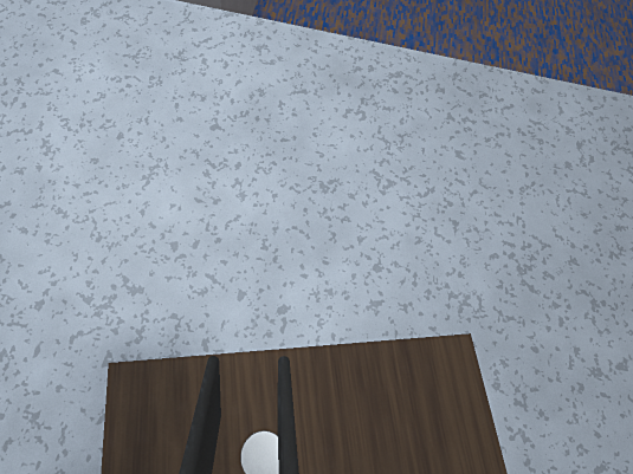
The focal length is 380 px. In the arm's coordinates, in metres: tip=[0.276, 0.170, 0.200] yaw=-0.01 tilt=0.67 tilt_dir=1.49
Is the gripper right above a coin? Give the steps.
Coin: pixel (260, 456)
Going straight down, the gripper lands at: (247, 386)
Offset right in the picture ≈ 0.008 m
Offset up in the picture ≈ -0.036 m
Picture right, in the arm's axes = (cos(yaw), sin(yaw)) = (cos(-0.01), sin(-0.01)) = (1.000, -0.010)
Picture up, in the arm's axes = (-sin(yaw), cos(yaw)) = (0.010, 1.000)
Move = offset right × picture right + offset up × picture up = 0.008 × (1.000, -0.010) + (-0.036) × (0.010, 1.000) = (0.008, -0.036) m
Target = tip + move = (0.276, 0.170) + (0.008, -0.036) = (0.284, 0.134) m
Length of the move = √(0.008² + (-0.036)²) = 0.037 m
Lined up (within 0.02 m)? 0.037 ≥ 0.02, so no
